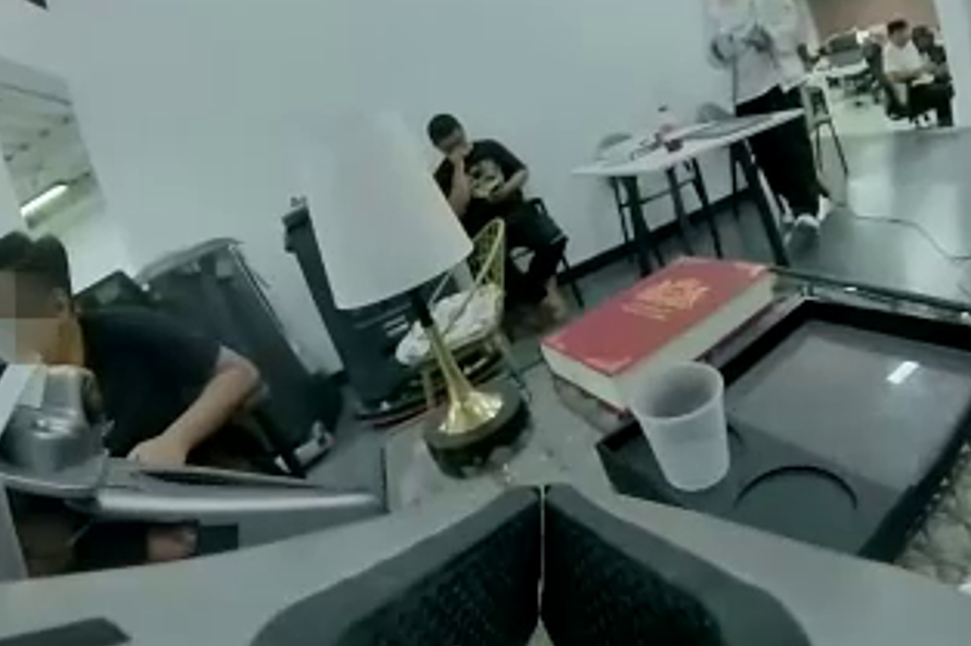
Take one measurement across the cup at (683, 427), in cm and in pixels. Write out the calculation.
Real size ≈ 5.8 cm
Opposite edges: (650, 445), (725, 407)
Size in the image = √((725 - 650)² + (445 - 407)²) = 84 px
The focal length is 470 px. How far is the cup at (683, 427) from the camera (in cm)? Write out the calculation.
Depth = focal length · real size / size in the image = 470 · 5.8 / 84 = 32.5 cm
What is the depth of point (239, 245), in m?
2.038
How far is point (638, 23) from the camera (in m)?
2.956
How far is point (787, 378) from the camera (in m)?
0.413
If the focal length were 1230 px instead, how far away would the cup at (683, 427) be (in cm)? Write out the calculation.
Depth = focal length · real size / size in the image = 1230 · 5.8 / 84 = 84.9 cm
